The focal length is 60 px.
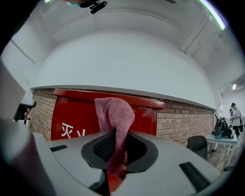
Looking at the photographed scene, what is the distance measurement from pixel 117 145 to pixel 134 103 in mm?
94

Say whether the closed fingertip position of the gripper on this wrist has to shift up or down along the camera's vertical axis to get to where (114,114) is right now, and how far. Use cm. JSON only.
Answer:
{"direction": "up", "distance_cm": 2.6}

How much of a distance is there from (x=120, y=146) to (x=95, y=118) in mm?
81

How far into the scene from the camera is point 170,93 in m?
0.430

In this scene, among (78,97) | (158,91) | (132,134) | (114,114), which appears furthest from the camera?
(158,91)

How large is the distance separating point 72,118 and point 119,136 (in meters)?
0.131

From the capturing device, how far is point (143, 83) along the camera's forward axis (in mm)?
436

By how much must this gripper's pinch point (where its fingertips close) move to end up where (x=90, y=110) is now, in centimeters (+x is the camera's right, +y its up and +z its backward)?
(-7.0, 2.7, -2.4)

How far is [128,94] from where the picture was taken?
52.8 cm

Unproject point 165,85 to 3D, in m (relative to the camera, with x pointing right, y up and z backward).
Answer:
(0.394, 0.127, -0.446)

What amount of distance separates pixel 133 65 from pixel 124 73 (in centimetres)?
11.9

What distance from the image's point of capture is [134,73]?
45.8 centimetres

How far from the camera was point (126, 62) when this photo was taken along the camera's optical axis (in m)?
0.484

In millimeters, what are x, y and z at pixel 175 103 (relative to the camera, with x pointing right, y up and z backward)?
(637, -48, -552)

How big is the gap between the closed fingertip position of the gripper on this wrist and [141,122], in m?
0.063

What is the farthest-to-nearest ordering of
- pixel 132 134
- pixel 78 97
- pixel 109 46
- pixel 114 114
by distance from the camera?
1. pixel 109 46
2. pixel 78 97
3. pixel 114 114
4. pixel 132 134

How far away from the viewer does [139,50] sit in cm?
55.2

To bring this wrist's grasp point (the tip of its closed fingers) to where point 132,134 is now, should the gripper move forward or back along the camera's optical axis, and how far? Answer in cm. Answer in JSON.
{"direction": "back", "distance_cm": 2.4}

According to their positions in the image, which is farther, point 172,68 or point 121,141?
point 172,68

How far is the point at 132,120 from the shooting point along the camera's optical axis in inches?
3.94

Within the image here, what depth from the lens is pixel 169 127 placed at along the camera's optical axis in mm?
479

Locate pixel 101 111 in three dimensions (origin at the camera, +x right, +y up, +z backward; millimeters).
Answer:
(-42, -24, -113)

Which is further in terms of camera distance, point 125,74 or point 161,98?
point 161,98

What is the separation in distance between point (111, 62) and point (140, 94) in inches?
15.51

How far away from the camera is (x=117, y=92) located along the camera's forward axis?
20.31 inches

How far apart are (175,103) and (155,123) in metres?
0.685

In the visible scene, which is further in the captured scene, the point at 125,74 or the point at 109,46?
the point at 109,46
